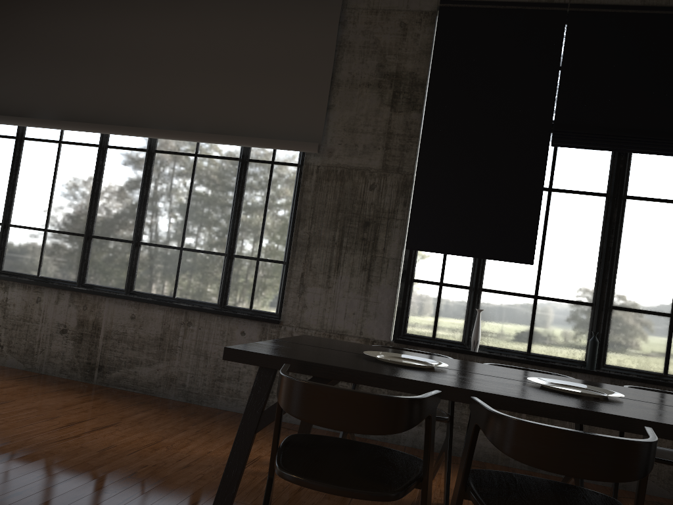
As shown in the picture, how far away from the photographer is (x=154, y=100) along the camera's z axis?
6.38 m

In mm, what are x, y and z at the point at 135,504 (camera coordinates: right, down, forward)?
(-1157, 1336, 3347)

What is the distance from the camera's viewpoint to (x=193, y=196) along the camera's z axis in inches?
250

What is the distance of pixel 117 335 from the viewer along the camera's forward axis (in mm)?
6328

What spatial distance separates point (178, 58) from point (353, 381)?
4.83 metres

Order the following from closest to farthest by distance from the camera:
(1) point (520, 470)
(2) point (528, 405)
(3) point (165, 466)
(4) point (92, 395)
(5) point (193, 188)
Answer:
1. (2) point (528, 405)
2. (3) point (165, 466)
3. (1) point (520, 470)
4. (4) point (92, 395)
5. (5) point (193, 188)

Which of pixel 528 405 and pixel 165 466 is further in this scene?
pixel 165 466

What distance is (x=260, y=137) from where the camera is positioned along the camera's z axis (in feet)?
19.9

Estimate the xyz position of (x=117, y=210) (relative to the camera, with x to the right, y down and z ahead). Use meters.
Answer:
(-2.45, -0.69, 6.54)

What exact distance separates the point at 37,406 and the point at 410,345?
3.42m

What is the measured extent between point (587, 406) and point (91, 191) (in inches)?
226

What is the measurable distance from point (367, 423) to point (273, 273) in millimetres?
3892

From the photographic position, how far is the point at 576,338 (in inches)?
214

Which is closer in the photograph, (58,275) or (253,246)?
(253,246)

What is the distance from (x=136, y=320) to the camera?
6.29m

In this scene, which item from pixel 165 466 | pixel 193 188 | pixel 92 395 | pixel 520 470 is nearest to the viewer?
pixel 165 466

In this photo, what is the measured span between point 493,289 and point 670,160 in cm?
199

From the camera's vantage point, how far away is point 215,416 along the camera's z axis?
224 inches

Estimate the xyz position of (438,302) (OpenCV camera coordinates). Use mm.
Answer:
(1004, 303, 5721)

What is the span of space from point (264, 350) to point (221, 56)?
13.8 feet

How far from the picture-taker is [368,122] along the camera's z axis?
5.89 metres

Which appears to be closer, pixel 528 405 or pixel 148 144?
pixel 528 405

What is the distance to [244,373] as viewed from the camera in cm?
600
